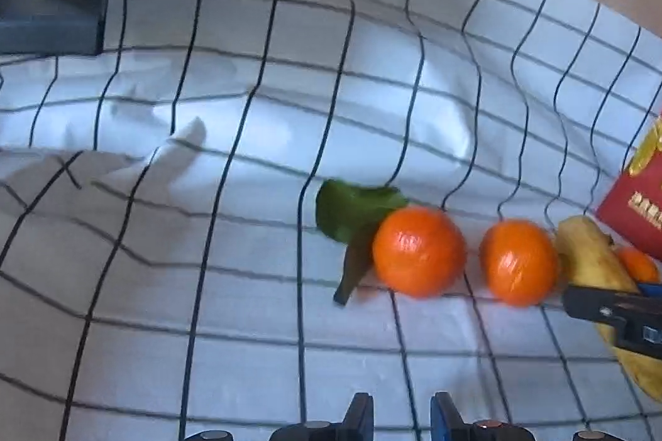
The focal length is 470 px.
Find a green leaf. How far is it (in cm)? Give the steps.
Pixel: (360, 247)
Opposite edges: (347, 302), (367, 225)
Span in pixels = √((367 − 347)² + (302 − 225)²) = 80 px
Actual span ≈ 3.9 cm
Depth = focal length × actual span ÷ span in pixels = 470 × 3.9 ÷ 80 = 22.9 cm
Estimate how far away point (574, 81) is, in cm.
34.1
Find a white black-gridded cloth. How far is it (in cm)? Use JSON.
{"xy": [115, 276], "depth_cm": 18.3}
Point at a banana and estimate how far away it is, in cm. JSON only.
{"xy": [594, 264], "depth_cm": 25.8}
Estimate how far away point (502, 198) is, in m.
0.32
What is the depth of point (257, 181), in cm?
24.3
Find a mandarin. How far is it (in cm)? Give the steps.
Pixel: (420, 250)
Opposite edges: (385, 218), (450, 285)
Span in pixels = √((450 − 385)² + (285 − 218)²) = 93 px
Actual span ≈ 4.5 cm
Depth = focal length × actual span ÷ span in pixels = 470 × 4.5 ÷ 93 = 22.7 cm
